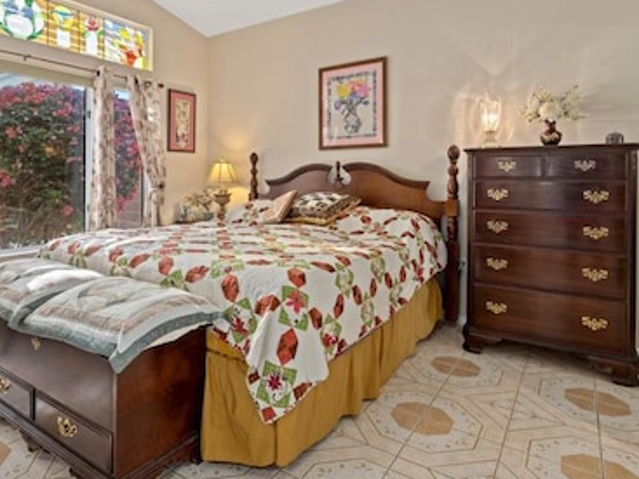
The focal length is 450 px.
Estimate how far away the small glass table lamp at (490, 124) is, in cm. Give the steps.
Edges: (490, 97), (490, 145)
Physical span ≈ 36.0 cm
Span in pixels = 145 - 97 = 48 px
Distance from the camera = focal length × physical span / span in pixels = 450 × 36.0 / 48 = 337.5 cm
